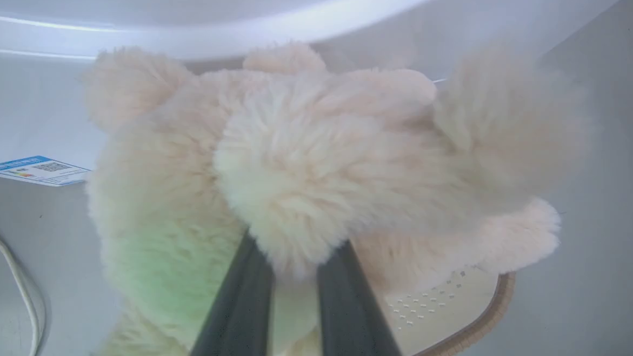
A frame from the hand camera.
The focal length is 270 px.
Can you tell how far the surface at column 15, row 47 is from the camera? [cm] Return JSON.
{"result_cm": 12.8}

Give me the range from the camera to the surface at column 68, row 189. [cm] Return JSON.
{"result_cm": 36.1}

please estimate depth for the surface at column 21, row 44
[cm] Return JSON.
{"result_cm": 12.8}

